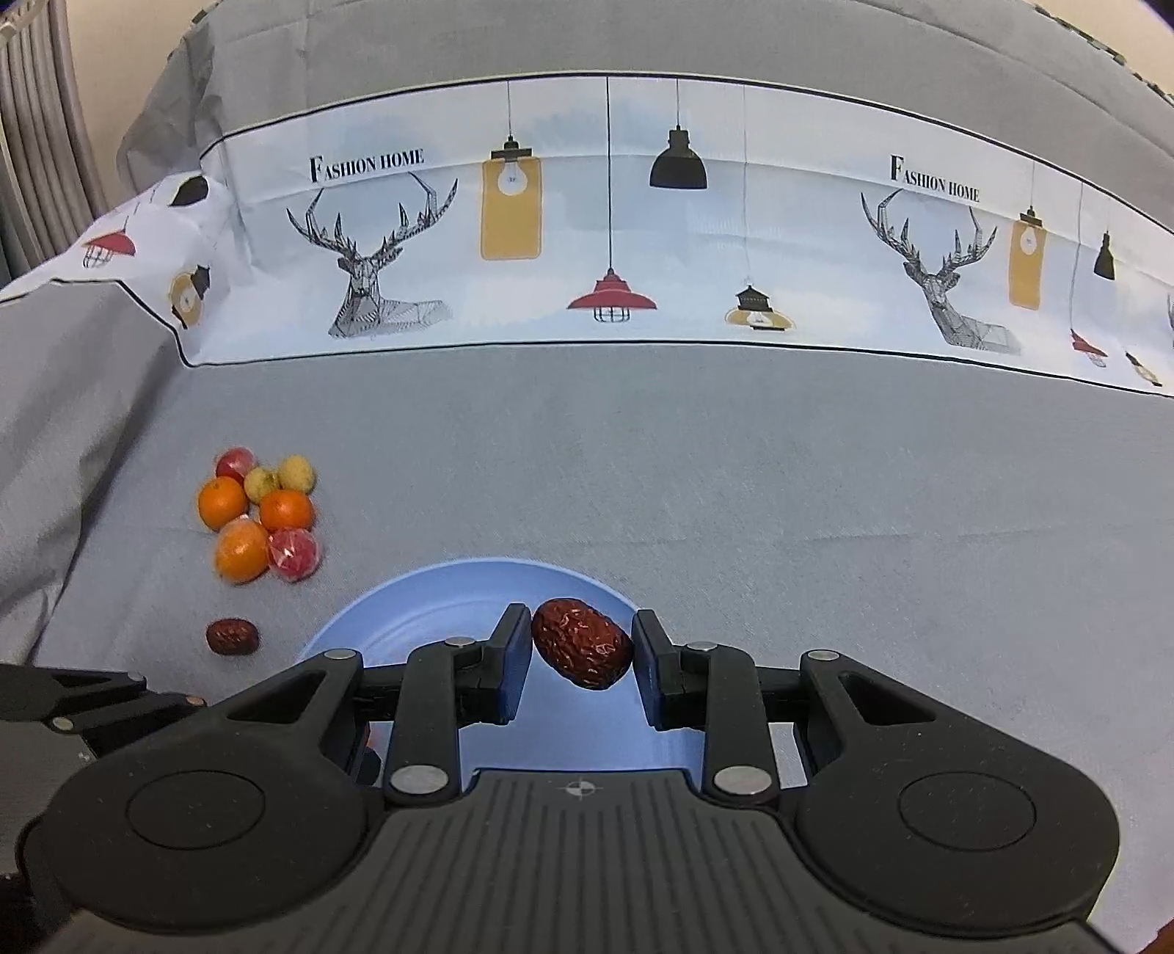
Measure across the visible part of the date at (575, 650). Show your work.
Real size ~ 2.0 cm
Edge pixels: (559, 676), (600, 611)
Size in the image = sqrt((600 - 559)**2 + (676 - 611)**2) = 77 px
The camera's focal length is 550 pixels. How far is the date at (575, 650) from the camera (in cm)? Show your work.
Distance from the camera = focal length * real size / size in the image = 550 * 2.0 / 77 = 14.3 cm
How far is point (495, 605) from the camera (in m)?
0.276
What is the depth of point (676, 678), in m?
0.100
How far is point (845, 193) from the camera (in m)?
0.463
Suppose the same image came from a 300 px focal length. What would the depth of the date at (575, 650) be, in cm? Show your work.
Distance from the camera = focal length * real size / size in the image = 300 * 2.0 / 77 = 7.8 cm
